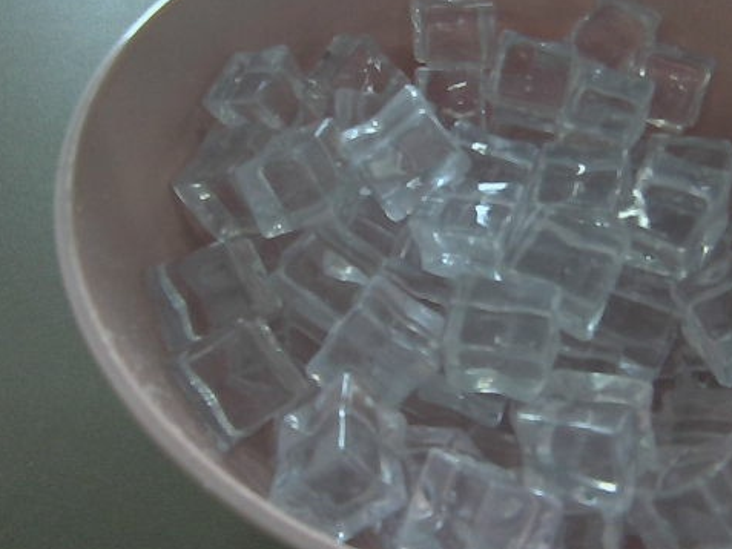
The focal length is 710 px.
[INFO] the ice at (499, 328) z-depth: 16.6 centimeters
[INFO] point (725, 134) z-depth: 22.1 centimeters
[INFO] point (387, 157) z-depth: 18.6 centimeters
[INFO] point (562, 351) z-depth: 17.5 centimeters
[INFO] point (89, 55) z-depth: 33.6 centimeters
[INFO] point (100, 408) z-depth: 22.7 centimeters
